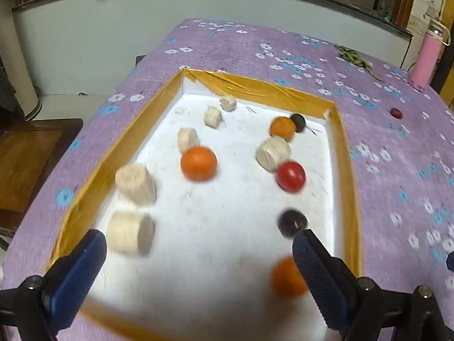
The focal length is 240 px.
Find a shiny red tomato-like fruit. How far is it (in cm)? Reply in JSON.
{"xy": [291, 176], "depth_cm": 21.9}
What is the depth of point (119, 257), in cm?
18.1
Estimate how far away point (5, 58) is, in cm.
111.6
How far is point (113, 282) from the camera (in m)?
0.17
